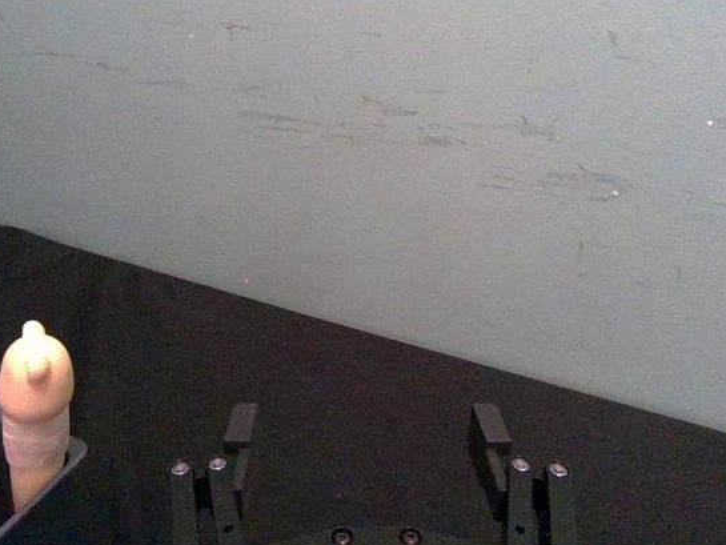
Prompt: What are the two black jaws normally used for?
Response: Gripping and holding objects

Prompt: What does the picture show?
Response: An open black gripper over a black surface, with a scuffed grey wall behind and a pale, rounded, knobbed object at the left edge.

Prompt: What's the depth of the point seen at (32, 401) in this frame? Use cm. Leave out the unit.
Response: 12.6

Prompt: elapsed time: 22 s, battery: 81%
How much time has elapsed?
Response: 22 seconds

